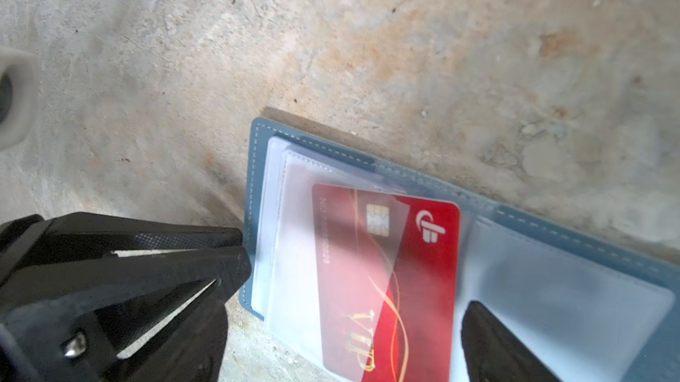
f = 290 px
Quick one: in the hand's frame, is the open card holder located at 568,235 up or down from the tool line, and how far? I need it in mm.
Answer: Up 24 mm.
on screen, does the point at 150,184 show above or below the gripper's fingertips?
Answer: Above.
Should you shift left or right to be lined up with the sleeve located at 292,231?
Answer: Left.
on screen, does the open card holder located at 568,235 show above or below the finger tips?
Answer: Above.
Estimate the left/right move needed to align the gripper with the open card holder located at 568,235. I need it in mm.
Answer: Right 73 mm.
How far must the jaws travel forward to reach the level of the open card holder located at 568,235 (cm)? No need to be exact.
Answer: 1 cm.
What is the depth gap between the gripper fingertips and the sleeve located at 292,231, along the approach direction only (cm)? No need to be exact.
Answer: 4 cm.
